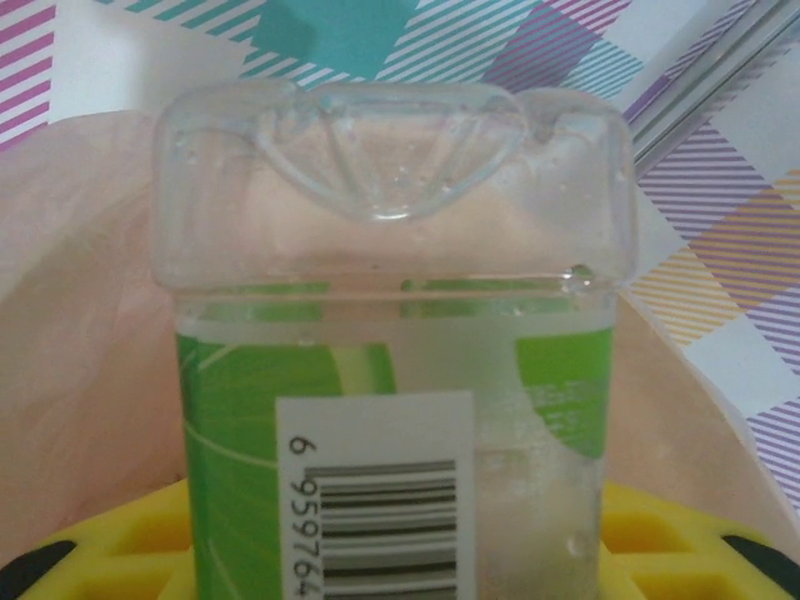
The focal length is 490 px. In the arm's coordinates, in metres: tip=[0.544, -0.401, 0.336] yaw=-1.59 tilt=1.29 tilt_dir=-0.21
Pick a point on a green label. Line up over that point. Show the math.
Green label: at (394, 375)
Spot straight below the gripper: (396, 487)
Gap right in the image ≈ -0.026 m
Gap up in the image ≈ -0.009 m (measured in the arm's xy plane; from this camera angle, the point appears above the landing spot)
Image right, in the arm's axes = (cos(yaw), sin(yaw)) = (cos(-1.59), sin(-1.59)) = (-0.019, -1.000)
Image up, in the arm's axes = (-sin(yaw), cos(yaw)) = (1.000, -0.019)
Move = gap right * image right + gap up * image up = -0.026 * (-0.019, -1.000) + (-0.009) * (1.000, -0.019) = (-0.009, 0.026) m
Target = tip + move = (0.544, -0.401) + (-0.009, 0.026) = (0.535, -0.375) m
Length of the move = sqrt((-0.009)^2 + 0.026^2) = 0.028 m
Lined up to begin with (within 0.02 m)? 0.028 >= 0.02, so no
